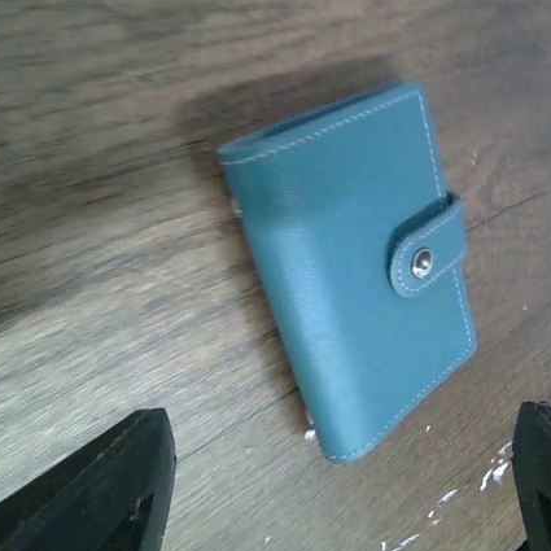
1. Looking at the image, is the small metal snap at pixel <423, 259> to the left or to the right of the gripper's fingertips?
right
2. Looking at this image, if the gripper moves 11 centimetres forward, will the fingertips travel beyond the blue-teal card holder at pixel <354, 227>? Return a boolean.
true
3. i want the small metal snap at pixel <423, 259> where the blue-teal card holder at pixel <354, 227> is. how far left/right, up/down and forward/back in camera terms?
left 2.2 centimetres, up 1.0 centimetres, back 1.5 centimetres
